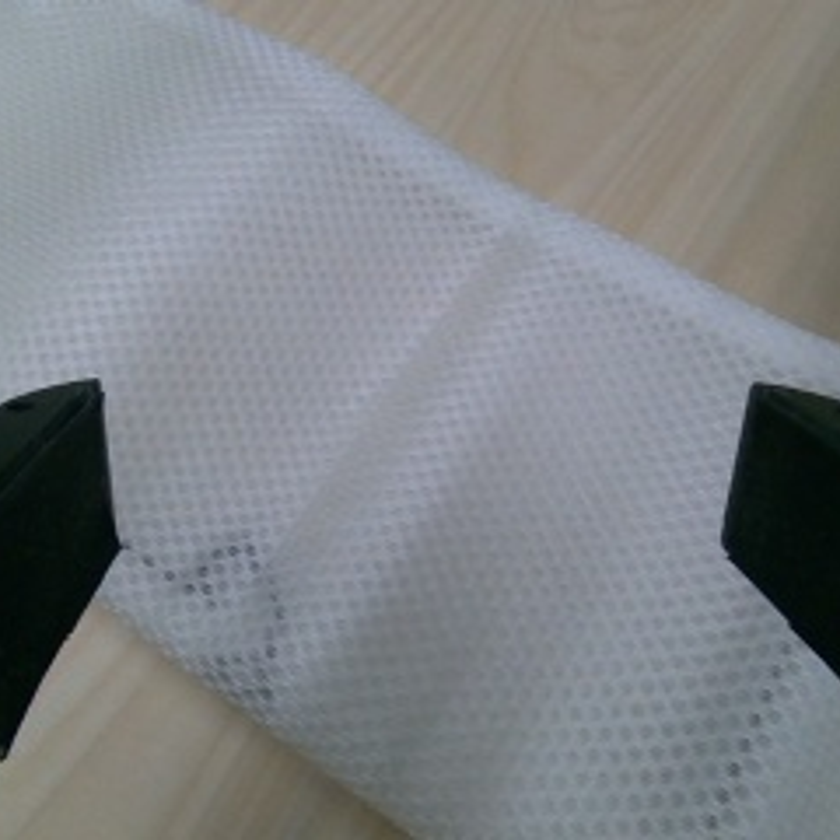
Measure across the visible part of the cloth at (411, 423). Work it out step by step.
Physical size ≈ 15.2 cm
Edge pixels: (258, 715), (528, 201)
Size in pixels = √((528 − 258)² + (715 − 201)²) = 581 px
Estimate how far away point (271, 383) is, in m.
0.199
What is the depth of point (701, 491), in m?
0.185
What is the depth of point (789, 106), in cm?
22.5
